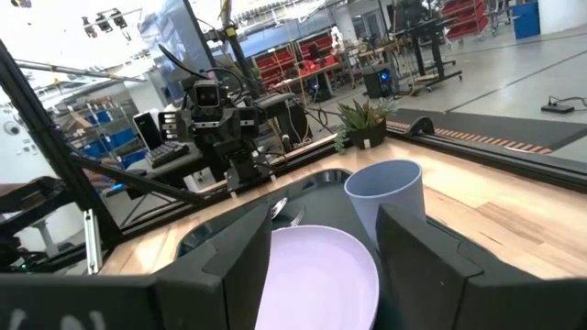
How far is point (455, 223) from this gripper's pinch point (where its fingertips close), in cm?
33.8

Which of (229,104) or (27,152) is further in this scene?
(27,152)

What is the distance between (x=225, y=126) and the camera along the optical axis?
0.550 m

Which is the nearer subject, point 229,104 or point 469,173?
point 469,173

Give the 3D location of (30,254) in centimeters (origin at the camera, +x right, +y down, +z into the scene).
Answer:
(-76.2, 25.0, 84.1)

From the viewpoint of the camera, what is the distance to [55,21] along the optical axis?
3.944m

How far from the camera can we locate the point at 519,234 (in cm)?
32.6

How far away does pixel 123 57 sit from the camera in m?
4.373

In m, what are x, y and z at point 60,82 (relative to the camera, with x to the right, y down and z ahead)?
(-3.236, -1.167, 4.027)

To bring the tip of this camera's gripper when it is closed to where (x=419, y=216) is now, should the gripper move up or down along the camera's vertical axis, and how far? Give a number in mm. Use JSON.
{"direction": "down", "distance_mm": 34}

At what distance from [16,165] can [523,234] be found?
15.811 feet

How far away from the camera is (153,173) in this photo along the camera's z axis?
1241mm

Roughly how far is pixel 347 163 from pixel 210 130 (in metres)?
0.328

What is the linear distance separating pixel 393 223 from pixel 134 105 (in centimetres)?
510.7

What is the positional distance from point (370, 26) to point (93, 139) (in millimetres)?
4571

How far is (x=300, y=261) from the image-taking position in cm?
42.3

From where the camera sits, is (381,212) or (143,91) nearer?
(381,212)

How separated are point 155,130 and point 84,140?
111.60 inches

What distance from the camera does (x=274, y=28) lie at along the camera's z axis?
4.529 meters

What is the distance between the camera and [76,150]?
0.723 meters

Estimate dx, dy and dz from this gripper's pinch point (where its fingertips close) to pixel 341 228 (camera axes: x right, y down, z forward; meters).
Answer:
(0.059, 0.078, 0.355)

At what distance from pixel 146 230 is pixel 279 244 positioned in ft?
1.636

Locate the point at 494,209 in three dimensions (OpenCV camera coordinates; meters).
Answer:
(0.253, 0.054, 0.377)

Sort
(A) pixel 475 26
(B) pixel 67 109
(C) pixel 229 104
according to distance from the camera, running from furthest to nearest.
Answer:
1. (A) pixel 475 26
2. (B) pixel 67 109
3. (C) pixel 229 104

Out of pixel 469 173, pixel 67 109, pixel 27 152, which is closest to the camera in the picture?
pixel 469 173

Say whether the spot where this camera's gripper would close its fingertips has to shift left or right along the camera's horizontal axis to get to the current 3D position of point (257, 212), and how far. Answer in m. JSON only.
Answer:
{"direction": "left", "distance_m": 0.023}

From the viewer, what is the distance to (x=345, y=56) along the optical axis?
4802mm
